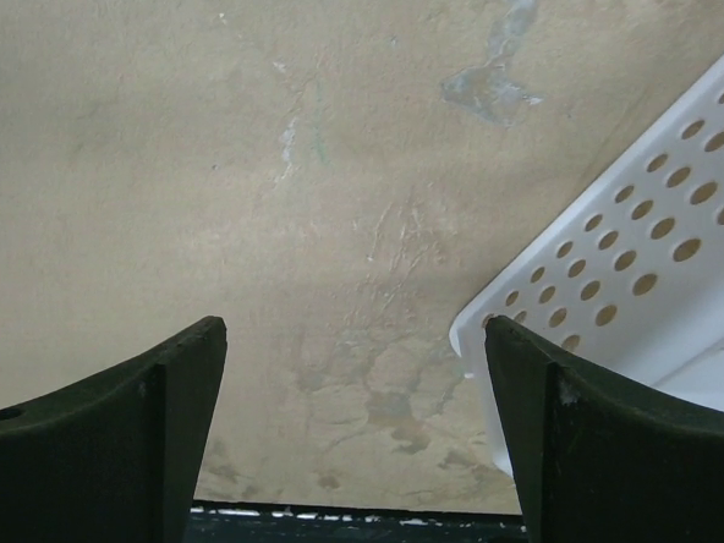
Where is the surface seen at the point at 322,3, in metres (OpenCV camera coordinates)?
(-0.015, -0.099, 0.176)

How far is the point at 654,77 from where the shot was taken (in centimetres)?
17.4

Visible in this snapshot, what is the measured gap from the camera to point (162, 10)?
0.184 metres

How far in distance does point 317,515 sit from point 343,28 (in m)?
0.284

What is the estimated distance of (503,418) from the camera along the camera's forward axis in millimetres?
133

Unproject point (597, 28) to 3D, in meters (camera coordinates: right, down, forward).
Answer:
(0.083, -0.086, 0.169)

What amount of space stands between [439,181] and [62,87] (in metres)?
0.166

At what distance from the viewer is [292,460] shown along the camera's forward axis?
0.961ft

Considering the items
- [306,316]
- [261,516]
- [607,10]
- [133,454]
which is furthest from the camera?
[261,516]

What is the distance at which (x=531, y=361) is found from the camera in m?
0.111

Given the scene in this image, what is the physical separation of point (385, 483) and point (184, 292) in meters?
0.166

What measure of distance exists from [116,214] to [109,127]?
0.136 feet

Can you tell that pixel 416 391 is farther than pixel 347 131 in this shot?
Yes

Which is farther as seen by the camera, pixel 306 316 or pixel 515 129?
pixel 306 316

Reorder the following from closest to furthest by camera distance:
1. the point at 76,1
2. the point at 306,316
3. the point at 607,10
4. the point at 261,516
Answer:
the point at 607,10 < the point at 76,1 < the point at 306,316 < the point at 261,516

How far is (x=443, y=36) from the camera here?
0.177m

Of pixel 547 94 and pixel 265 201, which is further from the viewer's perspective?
pixel 265 201

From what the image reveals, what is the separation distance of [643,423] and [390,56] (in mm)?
156

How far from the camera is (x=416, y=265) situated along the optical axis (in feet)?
0.725

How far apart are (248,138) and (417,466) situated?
205 millimetres

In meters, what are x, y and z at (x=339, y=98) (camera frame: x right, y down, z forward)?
(-0.009, -0.069, 0.191)

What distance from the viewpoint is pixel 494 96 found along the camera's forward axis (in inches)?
7.23

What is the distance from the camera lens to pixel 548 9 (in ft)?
0.552
